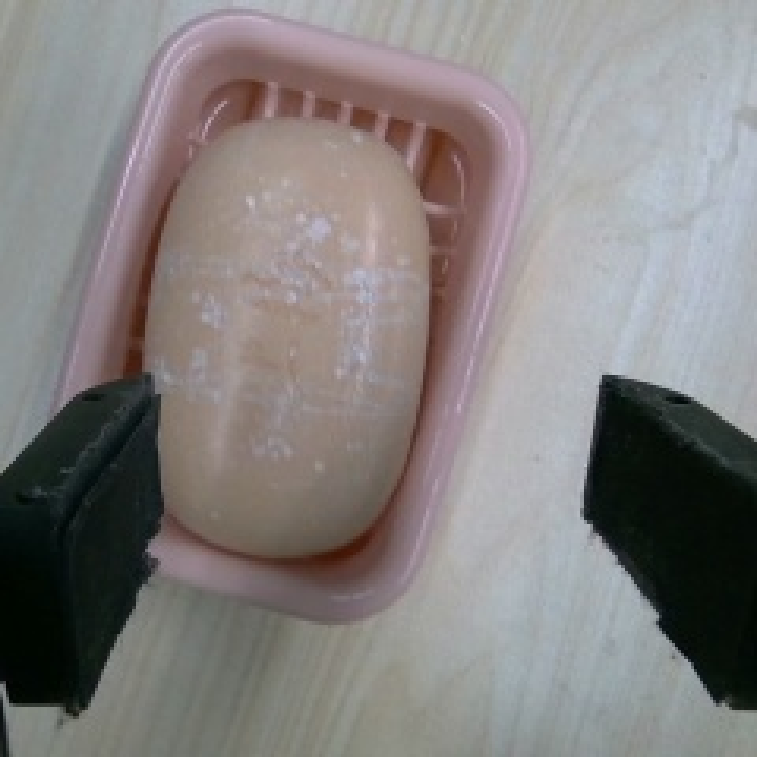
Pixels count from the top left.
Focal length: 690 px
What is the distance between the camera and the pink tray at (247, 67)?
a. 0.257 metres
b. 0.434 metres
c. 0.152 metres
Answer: c. 0.152 metres
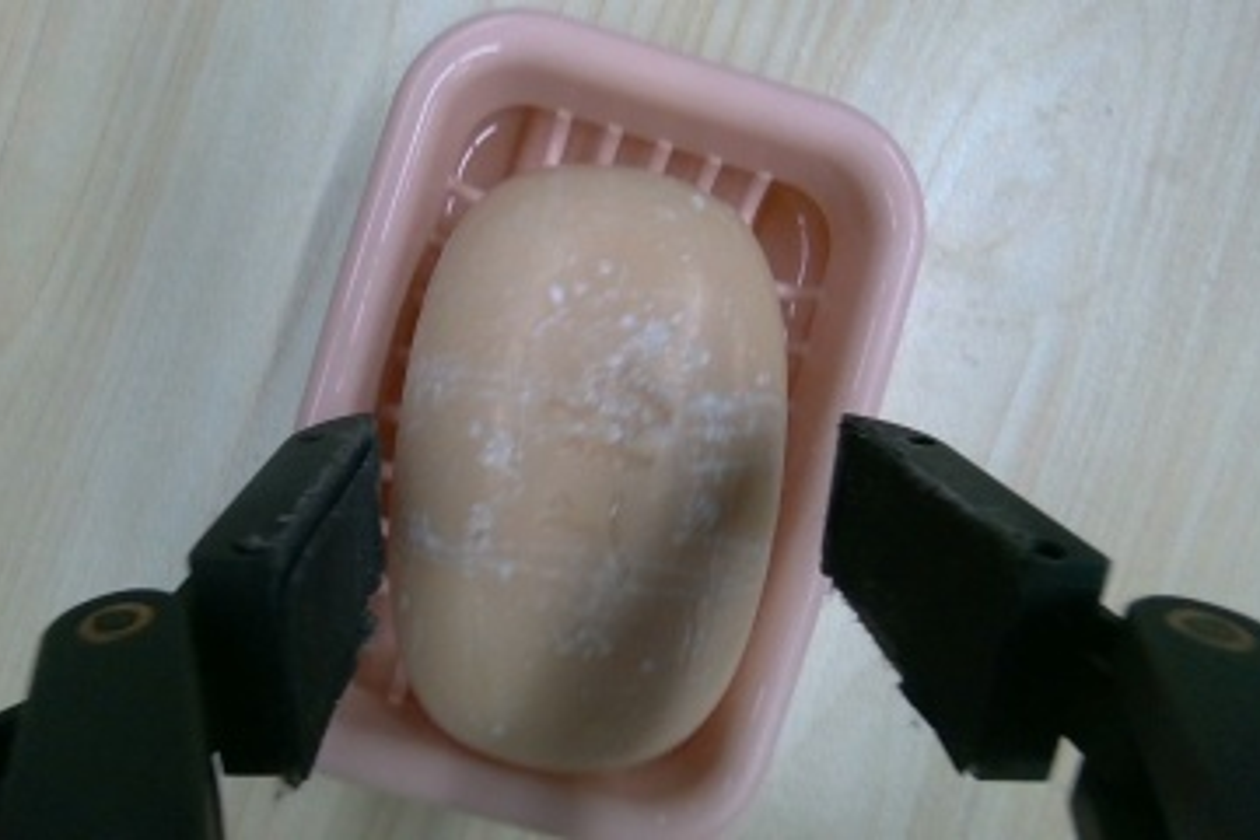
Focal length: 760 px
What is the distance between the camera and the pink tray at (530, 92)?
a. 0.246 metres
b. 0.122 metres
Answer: b. 0.122 metres
